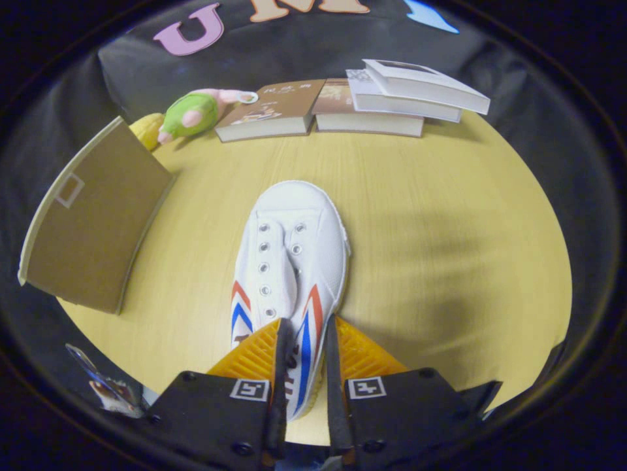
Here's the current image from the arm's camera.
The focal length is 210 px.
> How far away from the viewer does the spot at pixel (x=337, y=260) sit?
16.0 cm
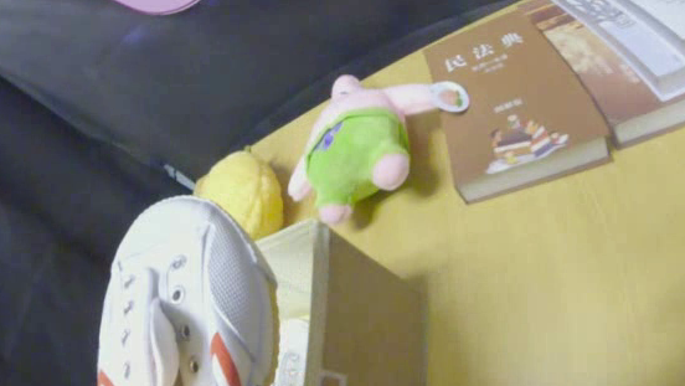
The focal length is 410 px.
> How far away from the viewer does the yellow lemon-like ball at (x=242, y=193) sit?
58.5 cm
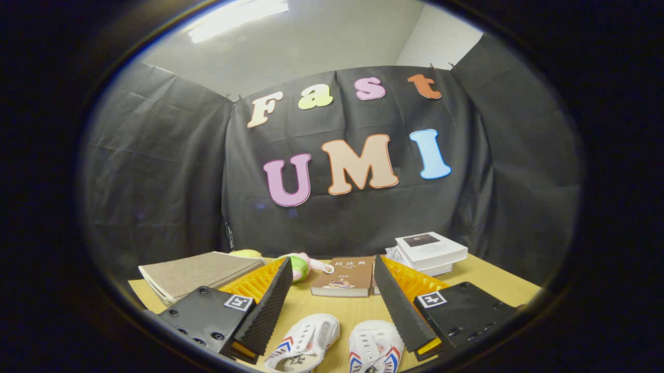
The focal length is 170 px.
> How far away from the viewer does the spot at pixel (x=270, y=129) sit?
103.5 cm
